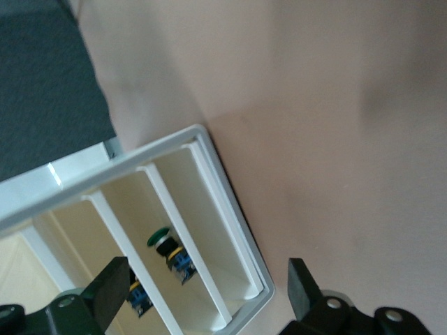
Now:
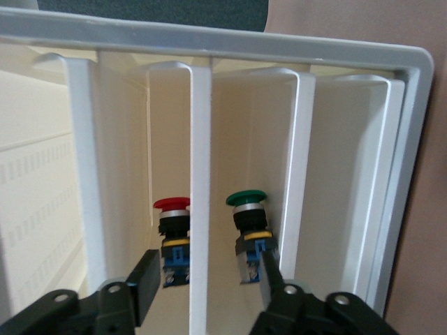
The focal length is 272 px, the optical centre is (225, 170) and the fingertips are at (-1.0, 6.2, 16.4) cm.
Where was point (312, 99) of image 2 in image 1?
[158, 174]
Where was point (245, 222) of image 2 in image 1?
[164, 250]
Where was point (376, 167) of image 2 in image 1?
[210, 185]
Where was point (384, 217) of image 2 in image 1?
[228, 205]
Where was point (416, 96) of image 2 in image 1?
[205, 145]
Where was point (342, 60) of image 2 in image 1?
[162, 150]
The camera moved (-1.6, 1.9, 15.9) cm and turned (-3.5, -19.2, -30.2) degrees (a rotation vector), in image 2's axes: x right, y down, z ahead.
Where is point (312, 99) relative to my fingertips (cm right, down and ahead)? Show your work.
Same point in image 1: (158, 174)
Lens distortion: small
Without the rotation = (158, 174) rotated by (3.5, 19.2, 30.2) degrees = (258, 148)
Shift in x = 258 - 312 = -54 px
Pixels from centre = 258 - 225 = 33 px
Depth = (focal length * move right - pixels from centre * move ahead) / shift = (272 * (-1.6) - 33 * 15.9) / (-54) = (-435.2 - 524.7) / (-54) = -959.9 / (-54) = 17.8 cm
Right of the camera = (x - centre x) * depth / focal length = (312 - 225) * 17.8 / 272 = 5.7 cm
Down from the camera = (y - centre y) * depth / focal length = (99 - 170) * 17.8 / 272 = -4.6 cm
Offset = (right, down, depth) - fingertips = (5.7, -4.6, 17.8) - (-1.0, 6.2, 16.4) = (6.7, -10.8, 1.4) cm
If I closed now, would that point be between the fingertips? no
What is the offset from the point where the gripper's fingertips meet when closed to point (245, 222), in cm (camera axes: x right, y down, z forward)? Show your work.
Same point in image 1: (164, 250)
Lens distortion: small
Without the rotation = (164, 250) rotated by (3.5, 19.2, 30.2) degrees = (226, 214)
Shift in x = 226 - 245 = -19 px
Pixels from centre = 226 - 225 = 1 px
Depth = (focal length * move right - pixels from centre * move ahead) / shift = (272 * (-1.6) - 1 * 15.9) / (-19) = (-435.2 - 15.9) / (-19) = -451.1 / (-19) = 23.7 cm
Right of the camera = (x - centre x) * depth / focal length = (245 - 225) * 23.7 / 272 = 1.7 cm
Down from the camera = (y - centre y) * depth / focal length = (222 - 170) * 23.7 / 272 = 4.5 cm
Offset = (right, down, depth) - fingertips = (1.7, 4.5, 23.7) - (-1.0, 6.2, 16.4) = (2.7, -1.7, 7.3) cm
If I closed now, would that point be between the fingertips? no
